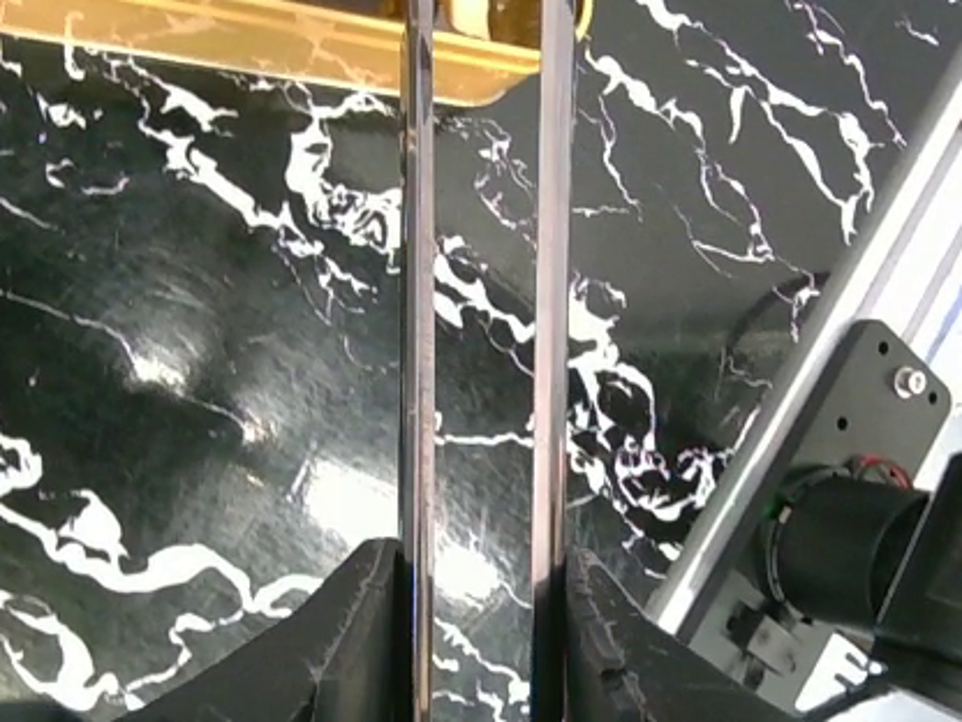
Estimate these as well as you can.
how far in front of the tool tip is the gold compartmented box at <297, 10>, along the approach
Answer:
Something like 162 millimetres.
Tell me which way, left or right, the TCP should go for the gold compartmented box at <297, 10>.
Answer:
For the gold compartmented box at <297, 10>, it's left.
